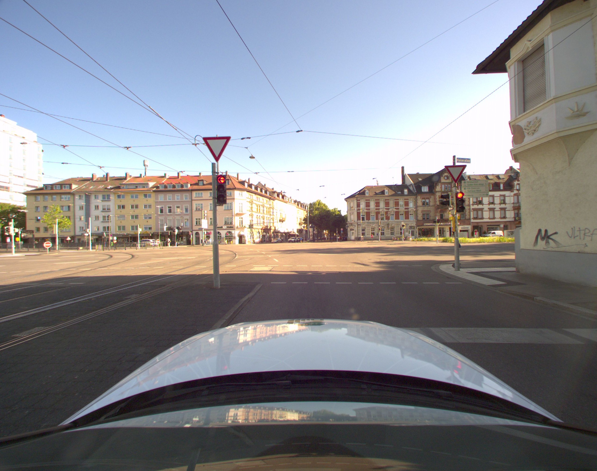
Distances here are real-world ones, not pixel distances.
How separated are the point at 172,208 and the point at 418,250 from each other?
59.5 meters

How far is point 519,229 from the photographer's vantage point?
759 centimetres

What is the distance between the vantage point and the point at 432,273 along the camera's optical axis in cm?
860

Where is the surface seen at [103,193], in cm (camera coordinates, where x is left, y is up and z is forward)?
(5234, 1042, 5854)

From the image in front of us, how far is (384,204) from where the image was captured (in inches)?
2267

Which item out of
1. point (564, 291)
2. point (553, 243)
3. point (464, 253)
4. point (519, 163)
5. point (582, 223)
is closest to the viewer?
point (564, 291)

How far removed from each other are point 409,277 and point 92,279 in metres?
11.4

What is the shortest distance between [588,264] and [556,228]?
3.95 ft

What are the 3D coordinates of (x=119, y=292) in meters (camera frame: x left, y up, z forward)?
(4.86, -1.53, 5.92)

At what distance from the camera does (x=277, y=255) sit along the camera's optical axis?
1618cm

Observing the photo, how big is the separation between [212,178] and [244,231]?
178 ft

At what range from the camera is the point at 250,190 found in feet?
200

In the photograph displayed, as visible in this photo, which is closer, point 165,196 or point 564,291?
point 564,291

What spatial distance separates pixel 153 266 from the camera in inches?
444

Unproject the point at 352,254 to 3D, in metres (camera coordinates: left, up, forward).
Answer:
(-3.70, -1.47, 16.67)

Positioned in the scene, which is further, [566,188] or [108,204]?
[108,204]

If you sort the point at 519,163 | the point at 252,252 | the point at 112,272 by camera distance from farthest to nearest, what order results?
1. the point at 252,252
2. the point at 112,272
3. the point at 519,163

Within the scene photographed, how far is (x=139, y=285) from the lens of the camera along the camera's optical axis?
6846mm

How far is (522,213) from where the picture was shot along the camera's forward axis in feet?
24.6

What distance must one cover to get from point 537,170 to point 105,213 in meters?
78.4

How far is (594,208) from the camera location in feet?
18.5

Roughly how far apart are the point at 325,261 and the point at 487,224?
210 ft
